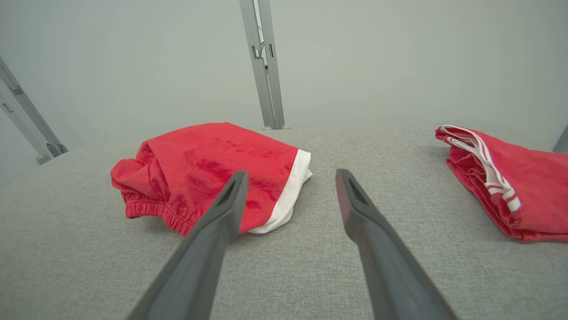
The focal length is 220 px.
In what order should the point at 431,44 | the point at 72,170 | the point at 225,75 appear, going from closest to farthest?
the point at 72,170 → the point at 431,44 → the point at 225,75

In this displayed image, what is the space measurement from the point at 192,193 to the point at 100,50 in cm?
83.3

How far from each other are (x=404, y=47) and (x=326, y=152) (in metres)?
0.468

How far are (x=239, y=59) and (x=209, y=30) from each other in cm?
11.4

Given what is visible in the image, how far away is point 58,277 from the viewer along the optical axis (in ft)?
0.748

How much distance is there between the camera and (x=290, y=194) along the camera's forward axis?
0.805ft

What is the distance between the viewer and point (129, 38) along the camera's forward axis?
26.98 inches

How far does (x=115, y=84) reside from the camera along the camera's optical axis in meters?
0.777

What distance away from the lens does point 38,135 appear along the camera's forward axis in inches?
34.60

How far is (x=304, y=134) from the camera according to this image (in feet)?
1.411

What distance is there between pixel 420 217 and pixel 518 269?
0.087 meters

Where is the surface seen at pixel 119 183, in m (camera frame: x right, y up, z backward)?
(-0.179, -0.027, -0.235)

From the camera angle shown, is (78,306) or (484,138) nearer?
(78,306)

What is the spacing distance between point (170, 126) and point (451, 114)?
0.977m

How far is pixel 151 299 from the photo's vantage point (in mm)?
52

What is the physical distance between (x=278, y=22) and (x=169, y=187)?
1.913ft

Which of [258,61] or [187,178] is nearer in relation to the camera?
[187,178]

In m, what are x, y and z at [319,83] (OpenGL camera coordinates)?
(0.113, 0.235, -0.686)

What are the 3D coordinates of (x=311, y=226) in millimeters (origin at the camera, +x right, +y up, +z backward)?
(31, -74, -240)

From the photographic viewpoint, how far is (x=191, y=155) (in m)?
0.226

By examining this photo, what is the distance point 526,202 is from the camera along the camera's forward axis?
7.71 inches

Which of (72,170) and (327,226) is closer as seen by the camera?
(327,226)

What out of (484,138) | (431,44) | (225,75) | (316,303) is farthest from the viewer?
(225,75)
